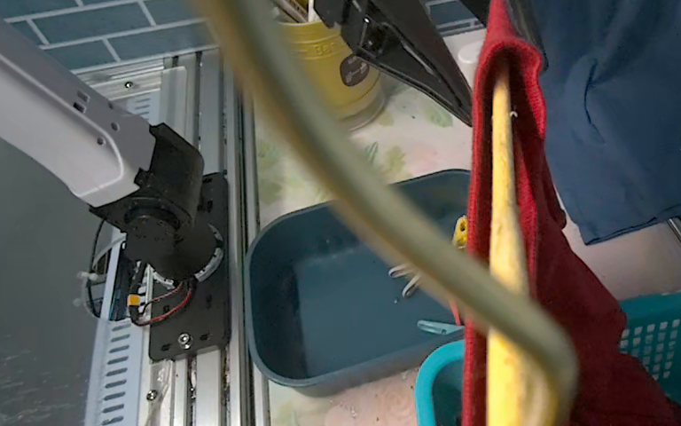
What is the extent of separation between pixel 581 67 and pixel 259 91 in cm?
63.5

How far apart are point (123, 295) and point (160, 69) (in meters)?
0.31

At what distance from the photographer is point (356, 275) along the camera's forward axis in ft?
2.04

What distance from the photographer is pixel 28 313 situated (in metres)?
0.69

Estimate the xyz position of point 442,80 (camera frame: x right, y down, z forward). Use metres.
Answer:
(0.056, -0.066, 0.314)

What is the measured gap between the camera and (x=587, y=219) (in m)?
0.58

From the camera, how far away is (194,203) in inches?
23.15

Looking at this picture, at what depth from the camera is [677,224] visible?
0.55 m

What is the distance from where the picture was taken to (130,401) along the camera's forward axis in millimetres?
613

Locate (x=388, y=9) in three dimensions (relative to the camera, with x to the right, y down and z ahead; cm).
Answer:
(2.6, -9.3, 29.4)

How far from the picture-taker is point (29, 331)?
26.71 inches

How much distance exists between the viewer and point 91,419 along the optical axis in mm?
612

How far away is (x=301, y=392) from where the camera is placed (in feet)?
1.81

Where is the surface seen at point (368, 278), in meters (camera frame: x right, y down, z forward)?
(0.035, 0.061, 0.615)

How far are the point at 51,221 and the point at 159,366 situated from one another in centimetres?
22.5

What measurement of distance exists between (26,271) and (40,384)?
12.7 centimetres
